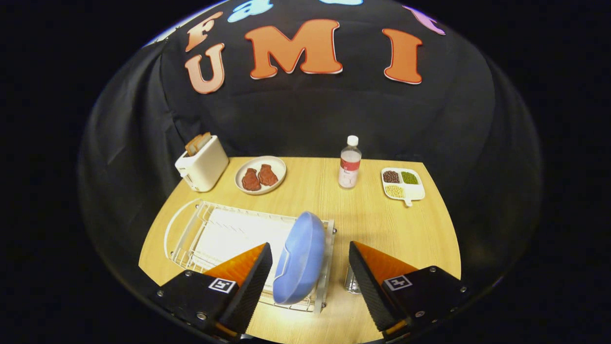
Could you estimate how far the surface at (270, 146) is from the camera in cm? Number only.
73.3
Please give distance of the surface at (417, 101) from the surface at (394, 167). Give it in cm. Number only.
31.8
Out of the surface at (394, 167) and the surface at (198, 174), which is closer in?
surface at (198, 174)
Next, the distance between the surface at (336, 120) and the surface at (315, 122). Give it in cm. Number only.
8.1
How far is the surface at (177, 192) located from the surface at (270, 146) in cm? Number only.
51.3
distance camera the surface at (417, 101)
Give it in cm. Number only.
42.7
How far is the surface at (336, 120) from me, looking through this camera in cm? Number only.
57.2
what depth is the surface at (315, 122) at
Give it in cm. Number only.
59.5
